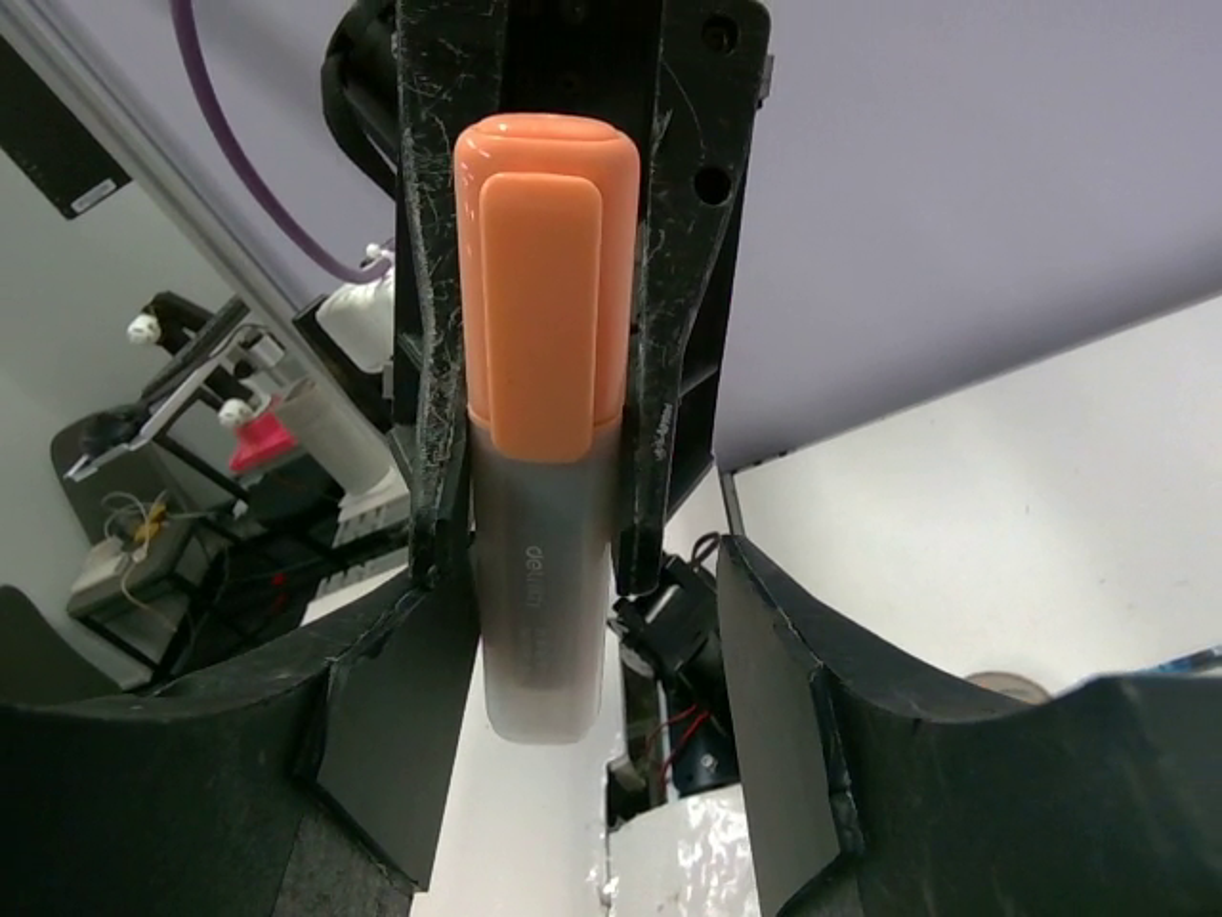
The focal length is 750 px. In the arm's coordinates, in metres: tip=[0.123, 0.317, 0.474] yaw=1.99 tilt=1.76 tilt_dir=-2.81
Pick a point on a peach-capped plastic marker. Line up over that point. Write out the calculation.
Peach-capped plastic marker: at (545, 182)
Where the gripper would land: (598, 549)
Error right in the image ≈ 0.028 m, ignoring height (the point only appears left of the landing spot because of the viewpoint)
Error up in the image ≈ -0.013 m, ignoring height (the point only appears above the landing spot because of the viewpoint)
Image right, in the arm's axes = (cos(yaw), sin(yaw)) = (cos(1.99), sin(1.99)) = (-0.407, 0.913)
Image up, in the arm's axes = (-sin(yaw), cos(yaw)) = (-0.913, -0.407)
Move = error right * image right + error up * image up = 0.028 * (-0.407, 0.913) + (-0.013) * (-0.913, -0.407) = (0.000, 0.031) m
Goal = tip + move = (0.123, 0.317) + (0.000, 0.031) = (0.123, 0.348) m
Distance to move = sqrt(0.000^2 + 0.031^2) = 0.031 m
Lined up already (within 0.02 m)? 0.031 >= 0.02, so no
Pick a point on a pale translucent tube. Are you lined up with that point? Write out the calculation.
Pale translucent tube: at (545, 516)
Where the gripper would land: (598, 549)
Error right in the image ≈ 0.005 m, ignoring height (the point only appears left of the landing spot because of the viewpoint)
Error up in the image ≈ -0.019 m, ignoring height (the point only appears above the landing spot because of the viewpoint)
Image right, in the arm's axes = (cos(yaw), sin(yaw)) = (cos(1.99), sin(1.99)) = (-0.407, 0.913)
Image up, in the arm's axes = (-sin(yaw), cos(yaw)) = (-0.913, -0.407)
Move = error right * image right + error up * image up = 0.005 * (-0.407, 0.913) + (-0.019) * (-0.913, -0.407) = (0.015, 0.012) m
Goal = tip + move = (0.123, 0.317) + (0.015, 0.012) = (0.138, 0.329) m
Distance to move = sqrt(0.015^2 + 0.012^2) = 0.019 m
Lined up (within 0.02 m)? 0.019 < 0.02, so yes
